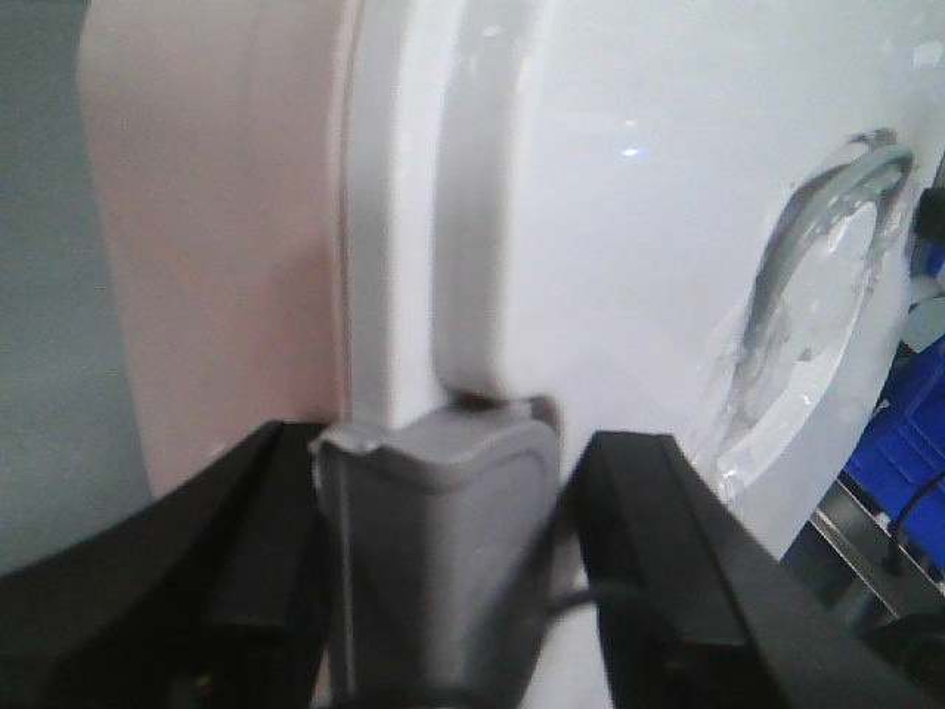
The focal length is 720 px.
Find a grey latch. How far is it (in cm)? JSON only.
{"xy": [437, 505], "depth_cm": 9.0}
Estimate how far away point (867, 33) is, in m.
0.167
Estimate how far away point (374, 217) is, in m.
0.089
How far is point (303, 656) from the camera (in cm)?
8.8
